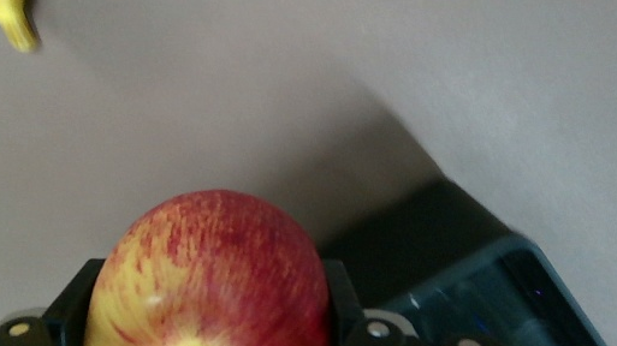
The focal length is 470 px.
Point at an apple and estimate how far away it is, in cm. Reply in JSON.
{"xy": [211, 303], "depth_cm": 11.1}
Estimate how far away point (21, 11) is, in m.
0.323
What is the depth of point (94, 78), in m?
0.344
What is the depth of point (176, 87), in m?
0.341
